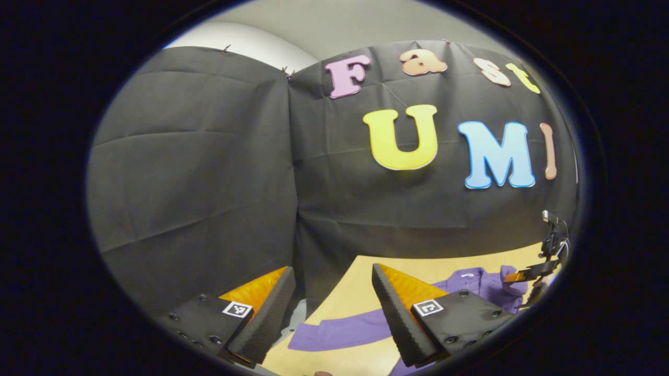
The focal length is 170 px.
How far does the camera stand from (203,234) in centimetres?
52.1

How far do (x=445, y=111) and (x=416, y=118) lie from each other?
0.153 m

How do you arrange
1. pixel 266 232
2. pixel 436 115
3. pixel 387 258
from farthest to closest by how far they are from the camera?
pixel 266 232
pixel 387 258
pixel 436 115

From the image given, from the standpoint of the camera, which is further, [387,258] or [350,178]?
[350,178]

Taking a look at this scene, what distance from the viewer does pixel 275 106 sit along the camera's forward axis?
0.948 meters

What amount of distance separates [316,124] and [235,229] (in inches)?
32.06

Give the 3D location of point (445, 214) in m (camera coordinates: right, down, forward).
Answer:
(0.486, 0.115, 0.614)

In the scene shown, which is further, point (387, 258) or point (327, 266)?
point (327, 266)

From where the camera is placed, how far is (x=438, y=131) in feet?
1.958

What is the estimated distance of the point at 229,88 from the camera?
606 millimetres

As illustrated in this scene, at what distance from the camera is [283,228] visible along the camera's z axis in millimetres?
973

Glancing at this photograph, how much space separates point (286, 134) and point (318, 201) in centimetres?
56.0

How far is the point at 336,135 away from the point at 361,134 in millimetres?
148

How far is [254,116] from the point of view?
31.35 inches

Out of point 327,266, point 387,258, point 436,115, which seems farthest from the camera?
point 327,266

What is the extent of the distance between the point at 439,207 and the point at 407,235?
8.36 inches

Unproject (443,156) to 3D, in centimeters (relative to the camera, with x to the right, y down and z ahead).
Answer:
(47.3, -17.4, 59.7)

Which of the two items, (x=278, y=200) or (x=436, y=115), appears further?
(x=278, y=200)

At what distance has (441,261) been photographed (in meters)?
0.595

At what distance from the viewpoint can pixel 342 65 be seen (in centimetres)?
80.7

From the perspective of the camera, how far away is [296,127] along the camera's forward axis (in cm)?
102.4

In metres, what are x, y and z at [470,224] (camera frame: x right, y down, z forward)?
(0.602, 0.166, 0.546)

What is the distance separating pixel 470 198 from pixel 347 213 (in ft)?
2.034
